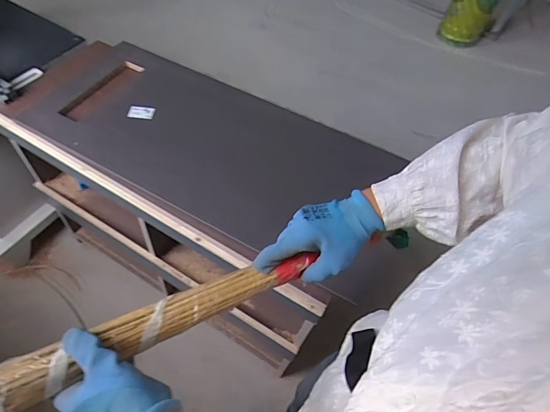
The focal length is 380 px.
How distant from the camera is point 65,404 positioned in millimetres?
354

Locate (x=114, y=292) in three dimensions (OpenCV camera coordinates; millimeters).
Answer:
(-637, 341, 1447)

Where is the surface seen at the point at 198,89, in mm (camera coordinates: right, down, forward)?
(-220, -332, 1066)

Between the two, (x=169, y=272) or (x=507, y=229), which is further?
(x=169, y=272)

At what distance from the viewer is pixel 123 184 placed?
86.7cm

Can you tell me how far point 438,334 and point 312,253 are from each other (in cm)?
21.9

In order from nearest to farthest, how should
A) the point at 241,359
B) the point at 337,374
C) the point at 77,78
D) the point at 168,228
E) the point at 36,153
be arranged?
the point at 337,374
the point at 168,228
the point at 36,153
the point at 77,78
the point at 241,359

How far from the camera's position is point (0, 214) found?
1.396m

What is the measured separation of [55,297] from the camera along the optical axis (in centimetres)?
145.5

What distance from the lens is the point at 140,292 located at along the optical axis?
1451 mm

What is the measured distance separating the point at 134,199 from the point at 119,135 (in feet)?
0.834

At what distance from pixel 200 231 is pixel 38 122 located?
1.833ft

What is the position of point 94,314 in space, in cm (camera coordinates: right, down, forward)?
(-71.2, 42.8, 143.2)

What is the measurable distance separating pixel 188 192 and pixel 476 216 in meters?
0.966

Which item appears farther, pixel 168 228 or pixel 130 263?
pixel 130 263

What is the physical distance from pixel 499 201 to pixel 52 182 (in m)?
1.293

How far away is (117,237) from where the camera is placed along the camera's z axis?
45.63 inches

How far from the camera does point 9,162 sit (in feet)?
4.340

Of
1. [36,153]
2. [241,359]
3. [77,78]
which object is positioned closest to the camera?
[36,153]

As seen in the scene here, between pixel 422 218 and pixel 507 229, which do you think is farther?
pixel 422 218

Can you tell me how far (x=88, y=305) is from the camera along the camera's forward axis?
143.9cm

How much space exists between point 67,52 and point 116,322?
1.103 meters

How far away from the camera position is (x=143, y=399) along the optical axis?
330 millimetres
